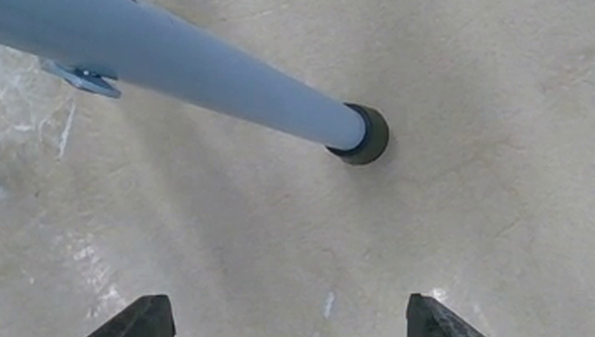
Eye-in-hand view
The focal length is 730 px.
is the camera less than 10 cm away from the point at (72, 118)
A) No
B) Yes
A
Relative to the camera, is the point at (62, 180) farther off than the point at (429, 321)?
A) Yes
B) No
A
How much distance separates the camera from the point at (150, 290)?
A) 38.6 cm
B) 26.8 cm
B
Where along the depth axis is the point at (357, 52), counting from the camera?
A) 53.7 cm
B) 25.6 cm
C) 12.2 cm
B
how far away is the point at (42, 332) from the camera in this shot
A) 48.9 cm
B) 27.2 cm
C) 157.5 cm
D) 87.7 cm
B
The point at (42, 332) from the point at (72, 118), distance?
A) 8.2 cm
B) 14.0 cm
A
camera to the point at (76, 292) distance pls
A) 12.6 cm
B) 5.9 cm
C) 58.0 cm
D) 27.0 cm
D
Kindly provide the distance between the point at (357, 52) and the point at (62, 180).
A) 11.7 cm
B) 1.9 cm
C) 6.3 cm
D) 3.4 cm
A
